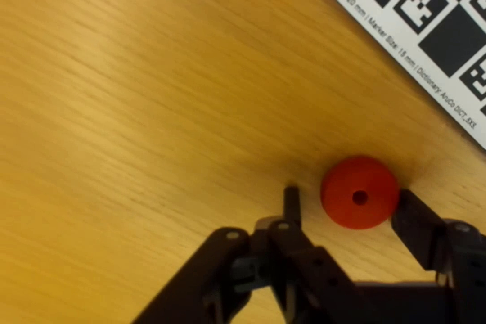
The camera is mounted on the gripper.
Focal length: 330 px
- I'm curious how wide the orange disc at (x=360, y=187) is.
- around 0.04 meters
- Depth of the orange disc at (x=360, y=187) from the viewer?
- around 0.15 meters
